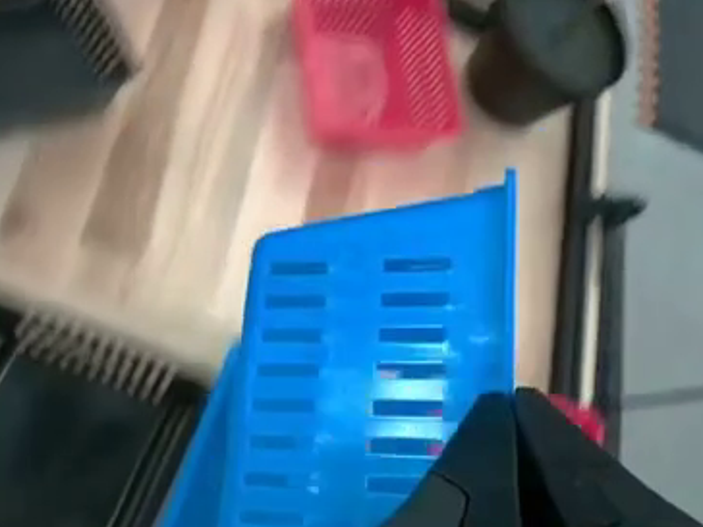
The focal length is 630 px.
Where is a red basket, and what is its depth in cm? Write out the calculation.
Pixel: (369, 2)
Edge pixels: (299, 62), (445, 41)
Size in pixels = √((445 - 299)² + (62 - 41)²) = 148 px
True size ≈ 11.5 cm
Distance = focal length × true size / size in pixels = 630 × 11.5 / 148 = 49.0 cm
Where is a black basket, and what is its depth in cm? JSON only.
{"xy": [8, 483], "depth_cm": 31.0}
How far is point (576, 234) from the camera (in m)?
0.552
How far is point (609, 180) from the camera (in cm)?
57.5
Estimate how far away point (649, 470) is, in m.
1.598
